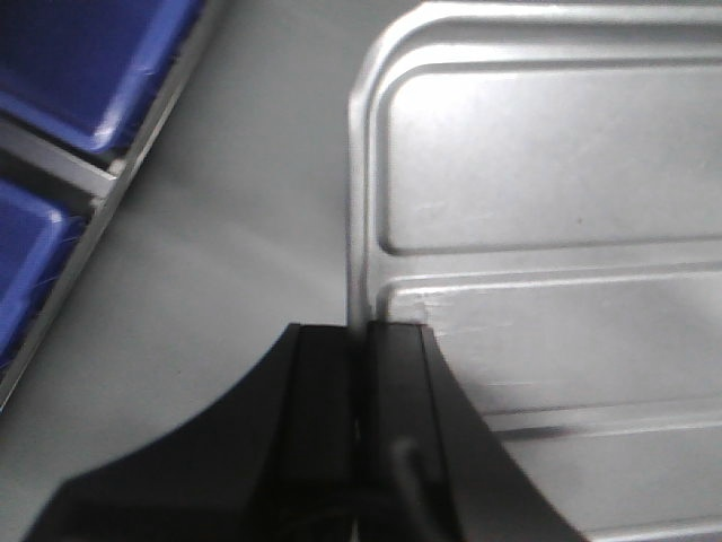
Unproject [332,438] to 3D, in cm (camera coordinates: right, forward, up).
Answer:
(-0.2, 8.1, -2.8)

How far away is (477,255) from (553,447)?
52 millimetres

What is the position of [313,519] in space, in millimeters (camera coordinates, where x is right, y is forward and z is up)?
(-5, 74, -36)

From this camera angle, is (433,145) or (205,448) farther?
(433,145)

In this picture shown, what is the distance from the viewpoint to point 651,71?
119mm

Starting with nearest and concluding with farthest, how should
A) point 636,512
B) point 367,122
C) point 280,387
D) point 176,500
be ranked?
point 176,500 → point 280,387 → point 367,122 → point 636,512

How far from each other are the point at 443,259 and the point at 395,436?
0.166 ft

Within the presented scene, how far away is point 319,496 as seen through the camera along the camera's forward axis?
7.4cm

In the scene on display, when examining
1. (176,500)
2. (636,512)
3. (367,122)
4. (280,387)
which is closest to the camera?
(176,500)

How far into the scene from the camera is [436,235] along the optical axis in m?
0.118

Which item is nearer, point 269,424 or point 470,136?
point 269,424

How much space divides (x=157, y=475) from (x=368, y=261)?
2.59 inches

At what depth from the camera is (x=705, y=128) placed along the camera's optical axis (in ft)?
0.399

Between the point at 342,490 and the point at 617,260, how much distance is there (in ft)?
0.277

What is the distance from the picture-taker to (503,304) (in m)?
0.123

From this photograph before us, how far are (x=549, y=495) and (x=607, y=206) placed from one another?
0.242 feet

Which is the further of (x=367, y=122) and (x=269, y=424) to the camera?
(x=367, y=122)

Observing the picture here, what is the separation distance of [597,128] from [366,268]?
0.184ft

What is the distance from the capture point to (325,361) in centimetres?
10.0

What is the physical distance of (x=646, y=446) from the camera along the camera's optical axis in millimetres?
136

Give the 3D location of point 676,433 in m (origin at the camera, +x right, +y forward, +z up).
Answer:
(0.080, 0.137, -0.046)

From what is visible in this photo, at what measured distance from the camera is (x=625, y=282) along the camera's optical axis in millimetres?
126

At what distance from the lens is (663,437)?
0.136m
